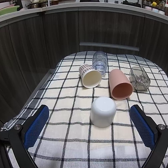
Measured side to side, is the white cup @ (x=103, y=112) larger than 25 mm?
yes
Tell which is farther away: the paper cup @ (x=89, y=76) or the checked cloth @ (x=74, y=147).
the paper cup
